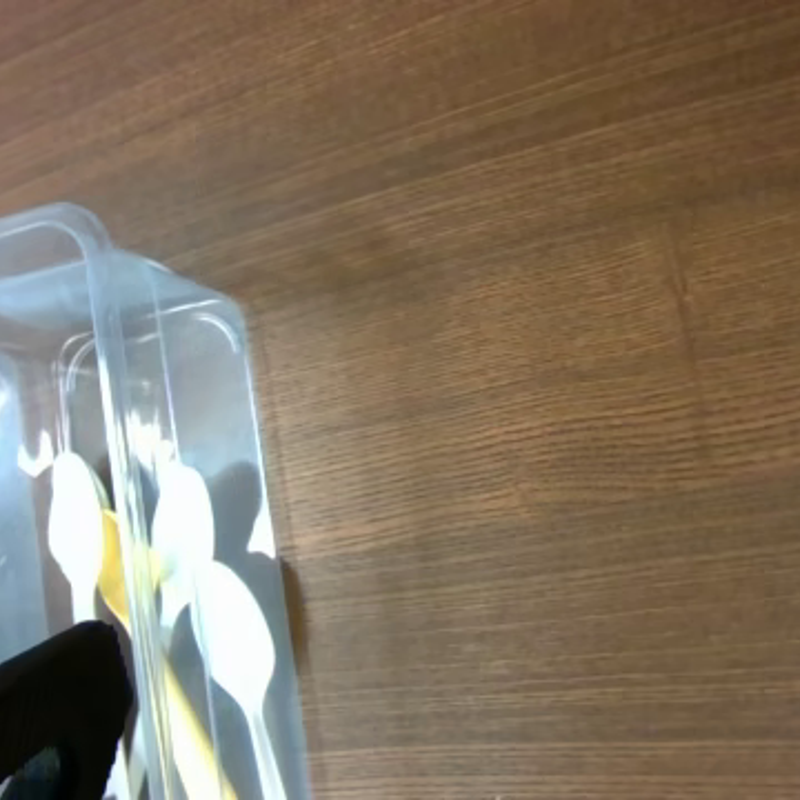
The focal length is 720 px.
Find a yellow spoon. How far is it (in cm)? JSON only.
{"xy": [196, 758], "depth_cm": 31.4}
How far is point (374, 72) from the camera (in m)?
0.321
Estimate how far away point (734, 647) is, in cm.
26.6
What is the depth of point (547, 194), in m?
0.296
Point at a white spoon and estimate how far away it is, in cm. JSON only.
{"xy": [181, 532], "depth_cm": 32.9}
